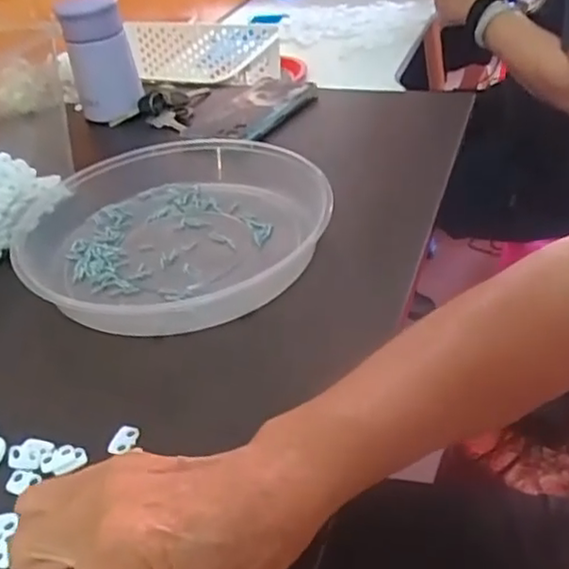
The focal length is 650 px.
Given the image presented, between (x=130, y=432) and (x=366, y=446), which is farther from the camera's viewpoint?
(x=130, y=432)

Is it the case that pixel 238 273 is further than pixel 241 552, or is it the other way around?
pixel 238 273

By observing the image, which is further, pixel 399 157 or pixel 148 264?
pixel 399 157

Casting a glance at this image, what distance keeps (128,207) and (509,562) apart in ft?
1.404

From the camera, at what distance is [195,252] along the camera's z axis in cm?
51.1

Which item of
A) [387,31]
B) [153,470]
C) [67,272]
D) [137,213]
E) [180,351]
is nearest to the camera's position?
[153,470]

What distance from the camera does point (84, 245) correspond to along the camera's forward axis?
53.4cm

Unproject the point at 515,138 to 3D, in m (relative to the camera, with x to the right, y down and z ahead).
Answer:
(0.356, -0.224, 1.002)

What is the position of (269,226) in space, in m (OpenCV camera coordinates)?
(-0.012, -0.047, 0.526)

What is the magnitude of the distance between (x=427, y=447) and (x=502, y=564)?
27.0 centimetres

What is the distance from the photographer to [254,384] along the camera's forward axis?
45.4 cm

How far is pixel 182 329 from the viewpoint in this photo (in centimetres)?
43.8

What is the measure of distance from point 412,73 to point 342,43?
6.02 inches

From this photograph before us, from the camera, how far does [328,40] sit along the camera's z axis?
1.268m

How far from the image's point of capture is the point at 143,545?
0.229m

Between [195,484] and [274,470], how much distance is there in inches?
1.25

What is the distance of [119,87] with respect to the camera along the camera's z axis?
0.748 meters

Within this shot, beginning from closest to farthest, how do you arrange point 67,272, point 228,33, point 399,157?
point 67,272 → point 399,157 → point 228,33

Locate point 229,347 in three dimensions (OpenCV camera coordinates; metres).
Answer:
(-0.038, 0.043, 0.445)

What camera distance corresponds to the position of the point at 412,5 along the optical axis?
138.3cm

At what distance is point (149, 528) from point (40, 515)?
0.194 feet

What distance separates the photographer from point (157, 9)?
1592mm

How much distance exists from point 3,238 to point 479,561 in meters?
0.464
